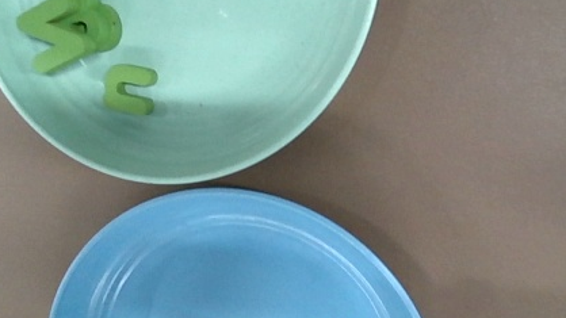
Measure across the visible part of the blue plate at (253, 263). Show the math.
Real size ≈ 17.8 cm
Edges: (54, 303), (408, 296)
Apparent size = sqrt((408 - 54)^2 + (303 - 296)^2) = 354 px
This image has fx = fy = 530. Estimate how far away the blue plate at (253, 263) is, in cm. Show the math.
Depth = focal length * real size / apparent size = 530 * 17.8 / 354 = 26.6 cm
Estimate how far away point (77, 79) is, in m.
0.266
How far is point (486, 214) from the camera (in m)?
0.244
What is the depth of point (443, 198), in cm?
24.6
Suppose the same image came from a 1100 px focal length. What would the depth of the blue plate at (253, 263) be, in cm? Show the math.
Depth = focal length * real size / apparent size = 1100 * 17.8 / 354 = 55.3 cm
